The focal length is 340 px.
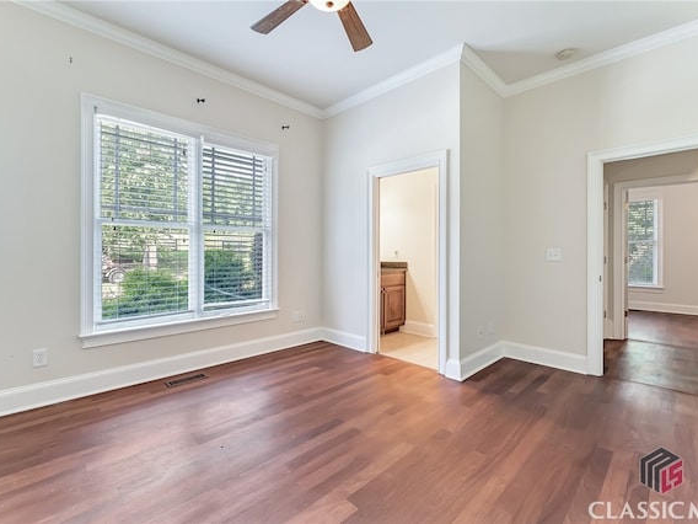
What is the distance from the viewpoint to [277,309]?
13.4ft

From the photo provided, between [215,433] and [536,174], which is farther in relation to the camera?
[536,174]

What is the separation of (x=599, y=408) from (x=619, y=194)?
3.28 m

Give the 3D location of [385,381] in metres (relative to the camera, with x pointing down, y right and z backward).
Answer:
(1.09, 0.33, -3.12)

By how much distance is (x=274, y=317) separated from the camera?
13.4 ft

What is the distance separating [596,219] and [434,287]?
217 cm

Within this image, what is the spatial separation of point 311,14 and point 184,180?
1865 mm

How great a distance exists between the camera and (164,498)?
5.32 feet

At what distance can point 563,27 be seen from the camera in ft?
9.26

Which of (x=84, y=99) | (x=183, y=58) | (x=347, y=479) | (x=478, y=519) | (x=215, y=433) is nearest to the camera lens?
(x=478, y=519)

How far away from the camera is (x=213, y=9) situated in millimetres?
2647

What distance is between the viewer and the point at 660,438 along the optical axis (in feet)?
7.08

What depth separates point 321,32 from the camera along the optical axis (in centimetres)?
292

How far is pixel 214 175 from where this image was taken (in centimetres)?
358

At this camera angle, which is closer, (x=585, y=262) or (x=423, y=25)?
(x=423, y=25)

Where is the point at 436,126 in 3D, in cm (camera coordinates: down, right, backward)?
(-133, 86, -335)

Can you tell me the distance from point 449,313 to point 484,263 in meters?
0.73

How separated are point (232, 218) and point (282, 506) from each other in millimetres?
2843

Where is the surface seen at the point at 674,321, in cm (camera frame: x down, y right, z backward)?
(100, 546, -577)

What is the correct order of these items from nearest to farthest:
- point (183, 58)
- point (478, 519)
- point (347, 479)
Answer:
point (478, 519) < point (347, 479) < point (183, 58)

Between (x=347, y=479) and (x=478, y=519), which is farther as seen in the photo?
(x=347, y=479)

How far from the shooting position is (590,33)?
2.90 metres

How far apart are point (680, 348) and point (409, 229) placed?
3.62 metres
